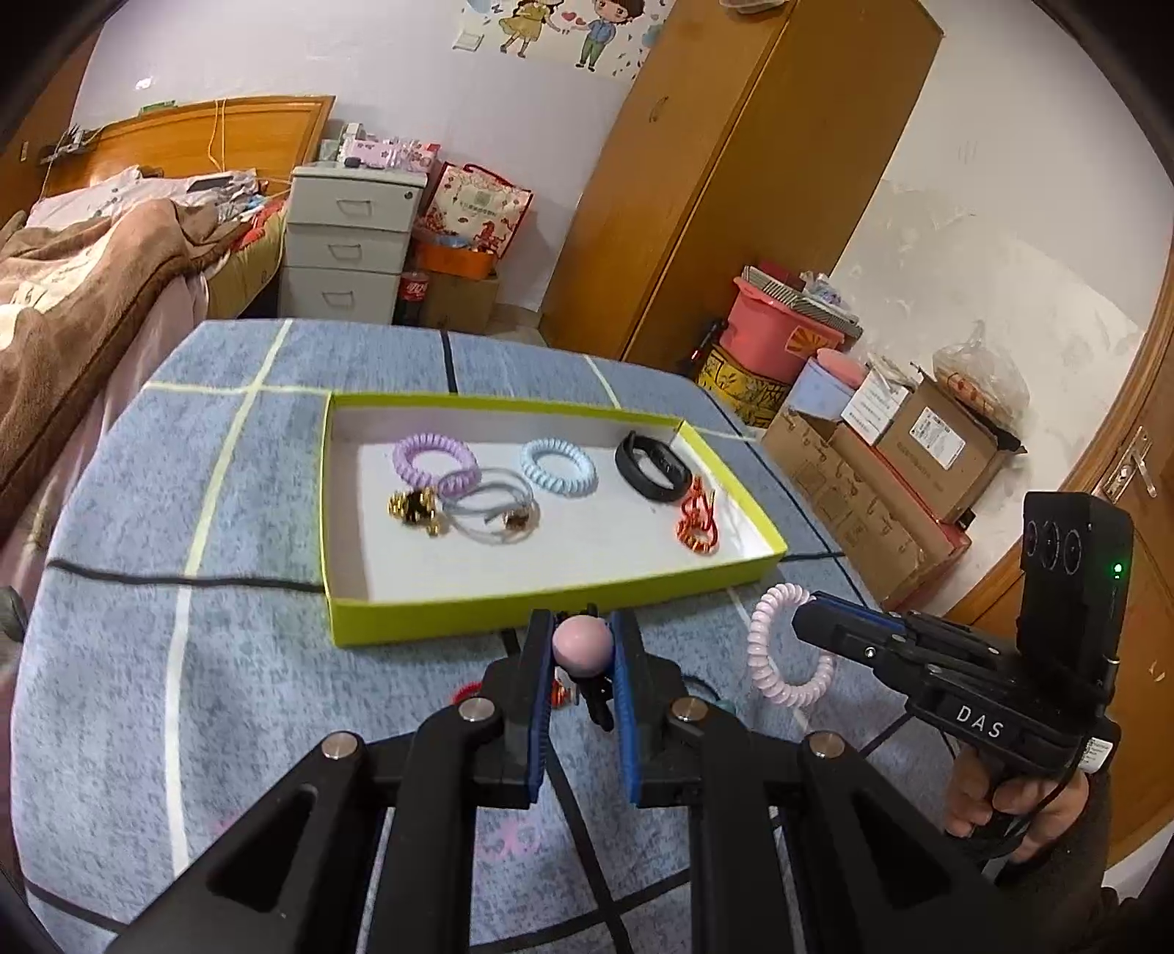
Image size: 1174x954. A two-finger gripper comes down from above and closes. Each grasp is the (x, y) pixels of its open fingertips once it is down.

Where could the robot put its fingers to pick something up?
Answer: [[372, 487], [464, 531]]

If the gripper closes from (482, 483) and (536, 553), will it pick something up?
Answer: Yes

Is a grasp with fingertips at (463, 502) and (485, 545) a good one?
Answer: No

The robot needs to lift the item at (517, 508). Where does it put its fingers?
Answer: [[495, 497], [520, 538]]

